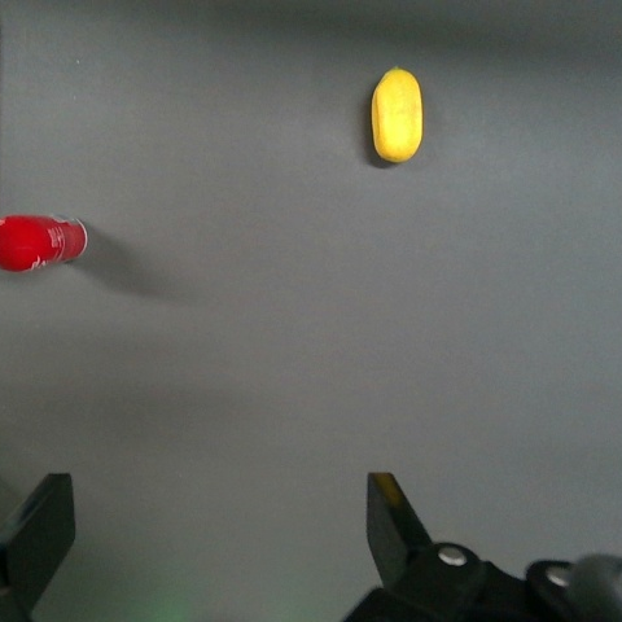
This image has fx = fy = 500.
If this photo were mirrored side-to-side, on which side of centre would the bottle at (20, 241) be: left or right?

right

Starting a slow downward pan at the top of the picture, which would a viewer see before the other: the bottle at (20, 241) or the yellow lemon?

the yellow lemon

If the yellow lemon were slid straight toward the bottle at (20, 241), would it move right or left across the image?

left

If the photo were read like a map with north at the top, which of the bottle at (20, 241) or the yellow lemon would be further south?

the bottle

